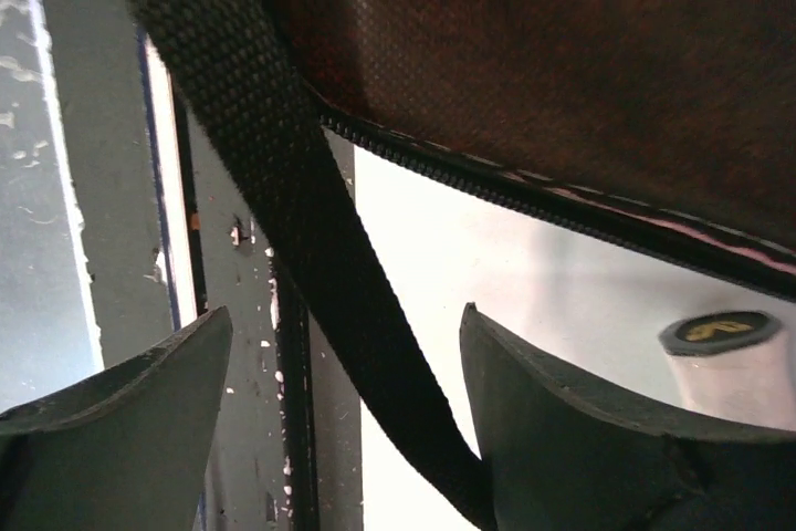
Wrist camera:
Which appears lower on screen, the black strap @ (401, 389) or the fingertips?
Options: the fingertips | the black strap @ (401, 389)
the black strap @ (401, 389)
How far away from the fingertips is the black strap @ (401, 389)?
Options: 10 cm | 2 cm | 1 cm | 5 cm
5 cm
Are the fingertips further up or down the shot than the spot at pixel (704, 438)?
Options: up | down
up
